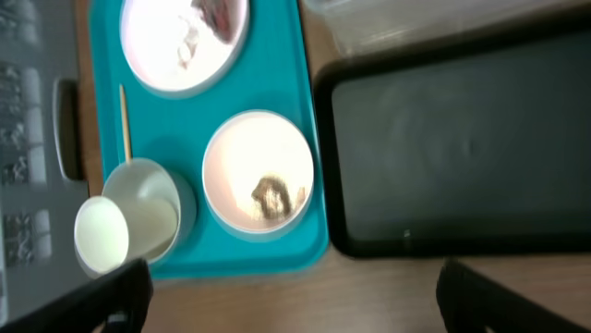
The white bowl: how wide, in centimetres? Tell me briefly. The real width of the white bowl is roughly 12.0 cm.
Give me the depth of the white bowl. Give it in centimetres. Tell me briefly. Relative to the camera, the white bowl sits at a depth of 32.7 cm.
